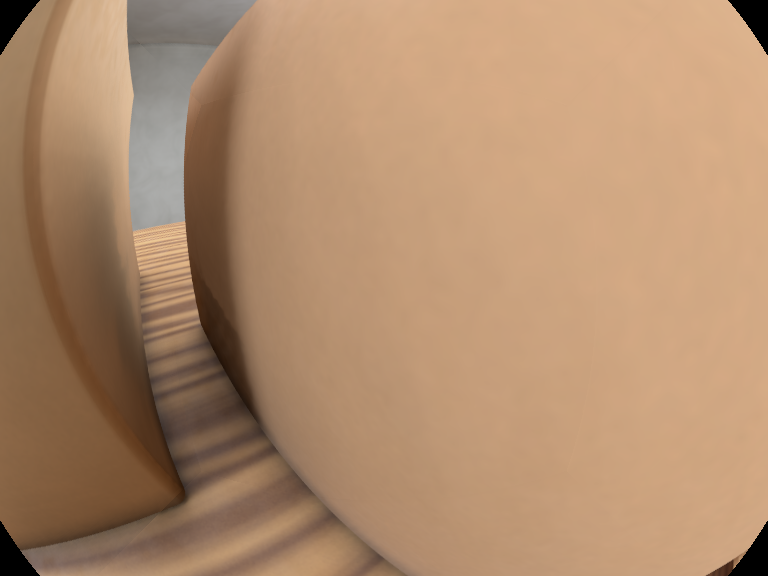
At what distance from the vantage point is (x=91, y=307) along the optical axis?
4.49 inches

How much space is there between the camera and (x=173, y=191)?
9.839 feet

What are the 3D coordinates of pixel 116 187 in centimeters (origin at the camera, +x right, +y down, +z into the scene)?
(-43.2, -16.2, 26.1)

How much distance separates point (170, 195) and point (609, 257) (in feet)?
15.025

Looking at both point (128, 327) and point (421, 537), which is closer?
point (421, 537)

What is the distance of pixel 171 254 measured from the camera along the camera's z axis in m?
0.700

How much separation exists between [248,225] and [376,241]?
0.327 feet

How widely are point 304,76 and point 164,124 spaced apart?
176.80 inches

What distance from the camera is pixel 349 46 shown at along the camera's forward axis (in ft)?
0.200

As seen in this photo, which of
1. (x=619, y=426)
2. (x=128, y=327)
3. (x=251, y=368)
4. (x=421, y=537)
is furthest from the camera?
(x=128, y=327)

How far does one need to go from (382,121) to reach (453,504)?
131 millimetres

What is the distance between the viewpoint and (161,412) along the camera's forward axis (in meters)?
0.244

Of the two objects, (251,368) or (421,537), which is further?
(251,368)

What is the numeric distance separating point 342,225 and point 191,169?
30.9cm

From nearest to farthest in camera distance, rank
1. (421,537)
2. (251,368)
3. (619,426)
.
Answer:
1. (619,426)
2. (421,537)
3. (251,368)

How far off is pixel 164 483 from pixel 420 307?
0.275 meters

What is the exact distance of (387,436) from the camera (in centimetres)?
9.4

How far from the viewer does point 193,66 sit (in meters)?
2.279

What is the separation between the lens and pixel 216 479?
7.76 inches

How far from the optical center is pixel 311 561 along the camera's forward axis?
14.6cm

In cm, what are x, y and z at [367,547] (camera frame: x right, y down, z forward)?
(-1.5, 24.1, 16.9)

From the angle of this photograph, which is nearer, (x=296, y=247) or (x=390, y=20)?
(x=390, y=20)

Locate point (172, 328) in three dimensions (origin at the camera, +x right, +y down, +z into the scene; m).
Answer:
(-0.399, 0.076, 0.398)
